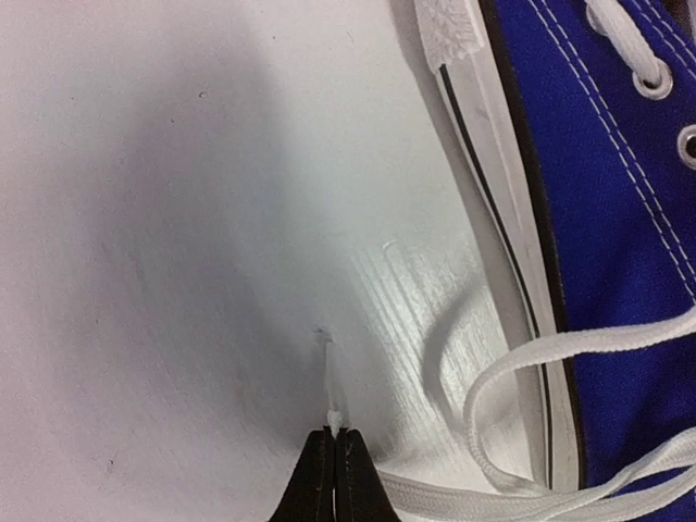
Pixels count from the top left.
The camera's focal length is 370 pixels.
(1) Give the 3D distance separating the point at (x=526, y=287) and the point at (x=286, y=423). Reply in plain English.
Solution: Measured in 3D, the distance from the point at (x=526, y=287) to the point at (x=286, y=423) is 7.2 centimeters.
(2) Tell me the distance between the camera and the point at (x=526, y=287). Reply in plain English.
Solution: Judging by eye, the point at (x=526, y=287) is 8.4 centimeters from the camera.
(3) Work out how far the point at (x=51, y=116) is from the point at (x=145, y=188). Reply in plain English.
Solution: Going straight from the point at (x=51, y=116) to the point at (x=145, y=188) covers 4.3 centimeters.
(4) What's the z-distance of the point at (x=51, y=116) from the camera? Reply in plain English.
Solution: Looking through the camera, the point at (x=51, y=116) is about 8.2 centimeters away.
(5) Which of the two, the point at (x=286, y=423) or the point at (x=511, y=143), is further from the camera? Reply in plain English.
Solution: Comparing the point at (x=511, y=143) and the point at (x=286, y=423), the more distant object is the point at (x=286, y=423).
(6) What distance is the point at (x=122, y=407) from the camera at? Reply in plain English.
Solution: Judging by eye, the point at (x=122, y=407) is 9.0 centimeters from the camera.
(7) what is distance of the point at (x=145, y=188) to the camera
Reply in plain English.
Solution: The depth of the point at (x=145, y=188) is 8.6 centimeters.
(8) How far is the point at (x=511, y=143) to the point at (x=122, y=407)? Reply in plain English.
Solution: The straight-line distance between the point at (x=511, y=143) and the point at (x=122, y=407) is 12.1 centimeters.
